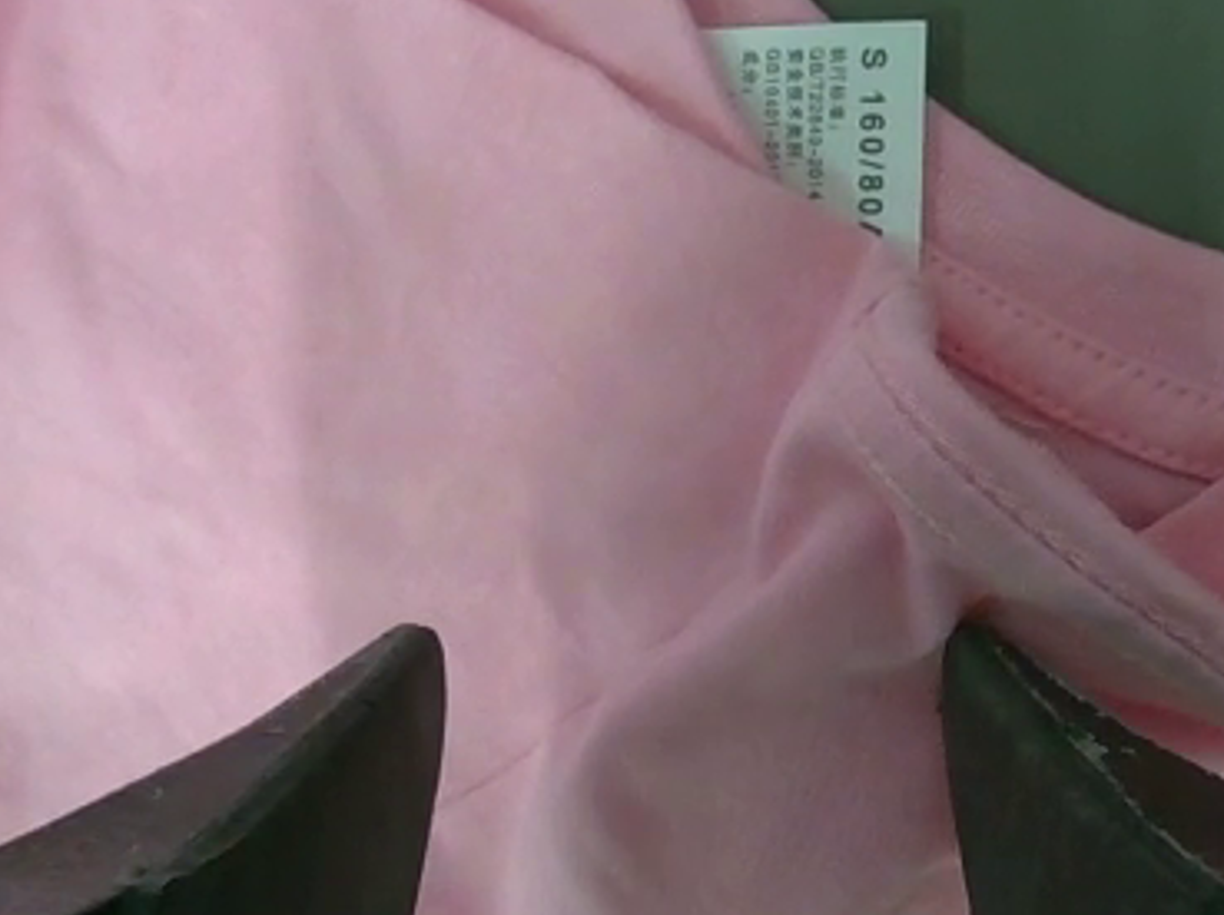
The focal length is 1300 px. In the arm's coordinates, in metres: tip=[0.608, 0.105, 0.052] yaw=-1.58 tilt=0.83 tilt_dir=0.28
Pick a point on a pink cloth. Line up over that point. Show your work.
Pink cloth: pixel (233, 243)
Where the gripper would land: (700, 641)
Gap right in the picture ≈ -0.067 m
Gap up in the picture ≈ 0.048 m
Picture right, in the arm's axes = (cos(yaw), sin(yaw)) = (cos(-1.58), sin(-1.58)) = (-0.009, -1.000)
Picture up, in the arm's axes = (-sin(yaw), cos(yaw)) = (1.000, -0.009)
Move = gap right × picture right + gap up × picture up = -0.067 × (-0.009, -1.000) + 0.048 × (1.000, -0.009) = (0.049, 0.067) m
Target = tip + move = (0.608, 0.105) + (0.049, 0.067) = (0.657, 0.172) m
Distance to move = √(0.049² + 0.067²) = 0.083 m
Lined up already (within 0.02 m)? 0.083 ≥ 0.02, so no
